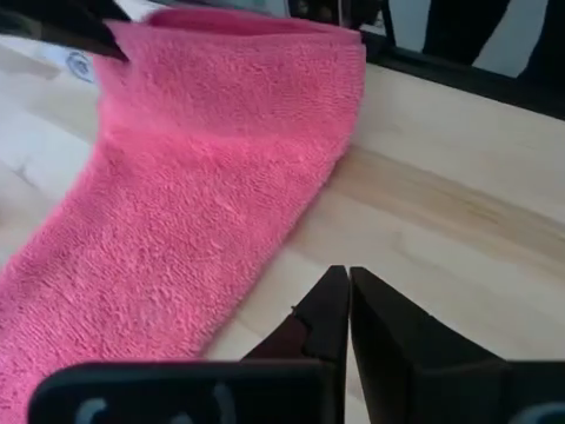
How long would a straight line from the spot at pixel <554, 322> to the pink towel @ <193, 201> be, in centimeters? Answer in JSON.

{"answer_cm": 20.0}

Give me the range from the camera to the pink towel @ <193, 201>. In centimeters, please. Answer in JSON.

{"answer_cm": 23.6}

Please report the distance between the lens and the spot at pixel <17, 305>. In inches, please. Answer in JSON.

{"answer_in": 9.3}

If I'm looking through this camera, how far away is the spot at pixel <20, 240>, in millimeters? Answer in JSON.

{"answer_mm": 261}

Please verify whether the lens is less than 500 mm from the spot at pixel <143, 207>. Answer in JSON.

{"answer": true}

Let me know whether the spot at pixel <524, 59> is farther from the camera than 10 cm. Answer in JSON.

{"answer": true}

